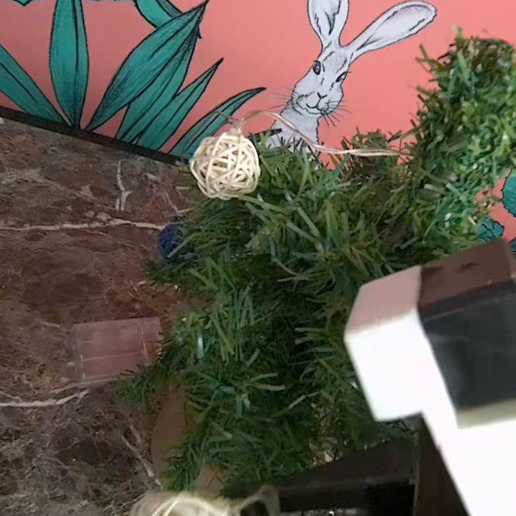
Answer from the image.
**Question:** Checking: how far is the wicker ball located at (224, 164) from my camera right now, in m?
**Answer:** 0.223 meters

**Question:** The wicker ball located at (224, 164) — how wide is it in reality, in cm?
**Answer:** 3.1 centimeters

